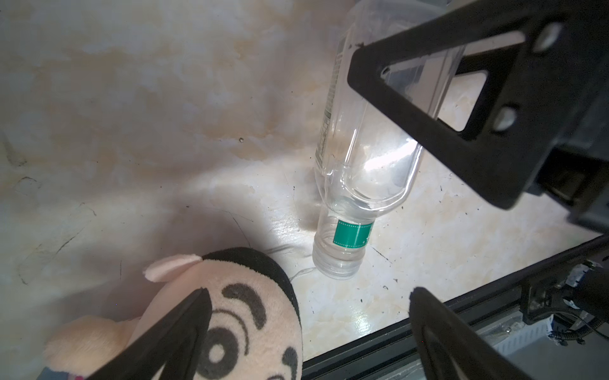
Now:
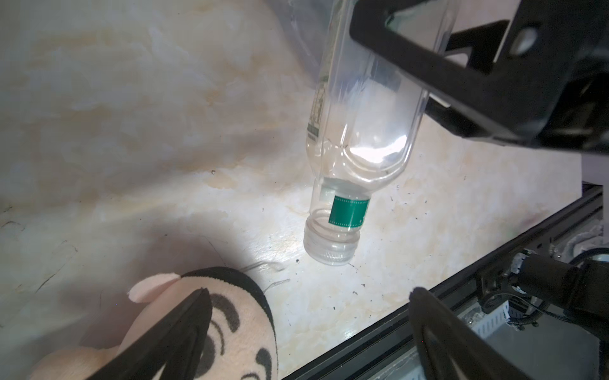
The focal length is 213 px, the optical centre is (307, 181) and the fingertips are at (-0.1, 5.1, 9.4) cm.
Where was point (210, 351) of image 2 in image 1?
[233, 350]
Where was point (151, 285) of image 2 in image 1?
[169, 265]
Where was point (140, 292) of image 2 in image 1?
[158, 272]
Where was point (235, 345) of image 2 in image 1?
[260, 344]
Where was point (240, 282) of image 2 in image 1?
[267, 270]
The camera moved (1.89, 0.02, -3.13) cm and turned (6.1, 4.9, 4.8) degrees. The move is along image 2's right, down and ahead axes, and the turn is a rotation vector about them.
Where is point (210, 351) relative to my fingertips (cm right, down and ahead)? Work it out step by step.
Match in image 1: (233, 350)
Lens distortion: small
With the camera's turn undone = (233, 350) rotated by (-6.1, -4.9, -4.8) degrees = (221, 405)
Disparity in y = 405 - 351 = 54 px
Pixels from centre = 405 - 181 = 224 px
Depth = (focal length * move down - pixels from centre * move ahead) / disparity = (213 * 0.02 - 224 * (-3.13)) / 54 = (4.26 - (-701.12)) / 54 = 705.38 / 54 = 13.1 cm
Right of the camera ~ -6.0 cm
Down from the camera ~ 9.8 cm
Offset = (right, down, depth) - fingertips = (-6.0, 9.8, 13.1) - (-0.1, 5.1, 9.4) = (-5.9, 4.7, 3.7) cm
Between the fingers? no
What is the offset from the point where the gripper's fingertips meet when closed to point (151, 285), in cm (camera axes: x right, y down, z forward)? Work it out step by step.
Match in image 1: (169, 265)
Lens distortion: small
With the camera's turn undone = (169, 265) rotated by (-6.1, -4.9, -4.8) degrees = (142, 313)
Disparity in y = 313 - 285 = 28 px
Pixels from centre = 313 - 181 = 132 px
Depth = (focal length * move down - pixels from centre * move ahead) / disparity = (213 * 0.02 - 132 * (-3.13)) / 28 = (4.26 - (-413.16)) / 28 = 417.42 / 28 = 14.9 cm
Right of the camera ~ -11.0 cm
Down from the camera ~ 6.8 cm
Offset = (right, down, depth) - fingertips = (-11.0, 6.8, 14.9) - (-0.1, 5.1, 9.4) = (-10.9, 1.7, 5.5) cm
Between the fingers? no
